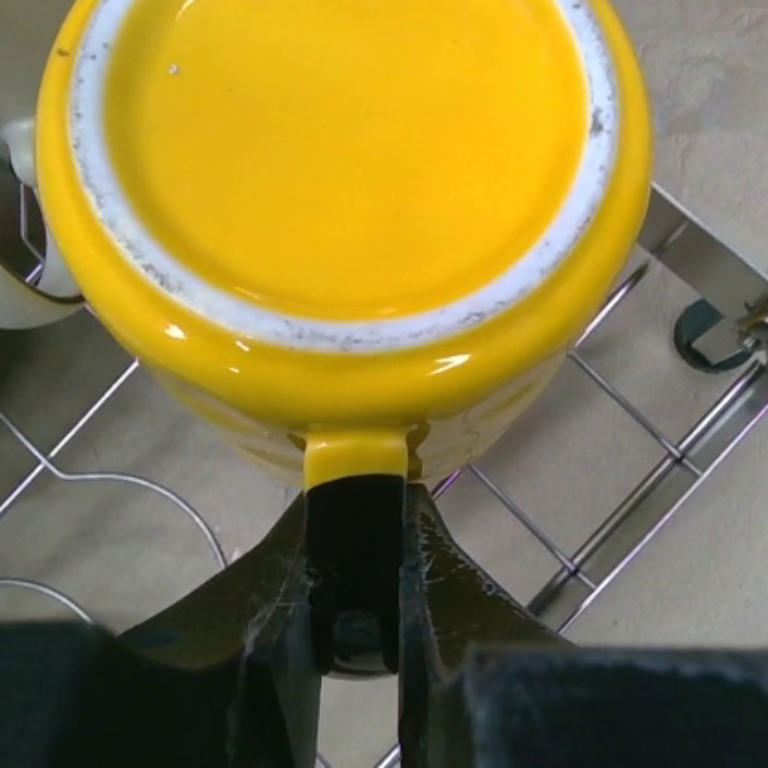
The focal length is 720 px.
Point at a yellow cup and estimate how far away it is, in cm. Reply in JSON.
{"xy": [344, 164], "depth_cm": 9.0}
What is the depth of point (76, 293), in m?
0.15
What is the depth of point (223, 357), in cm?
8.3
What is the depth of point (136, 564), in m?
0.23
